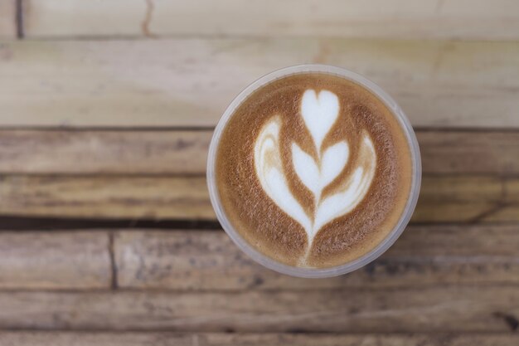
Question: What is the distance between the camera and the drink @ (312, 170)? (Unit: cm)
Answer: Around 30.3 cm.

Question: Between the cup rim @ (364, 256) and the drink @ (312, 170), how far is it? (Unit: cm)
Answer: Around 4.3 cm.

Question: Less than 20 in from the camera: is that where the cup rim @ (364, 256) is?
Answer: Yep.

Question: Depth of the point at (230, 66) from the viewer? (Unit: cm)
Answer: Around 33.9 cm.

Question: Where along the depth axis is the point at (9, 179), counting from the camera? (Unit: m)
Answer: Around 0.342 m.

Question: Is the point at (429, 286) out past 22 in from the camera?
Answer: Nope.

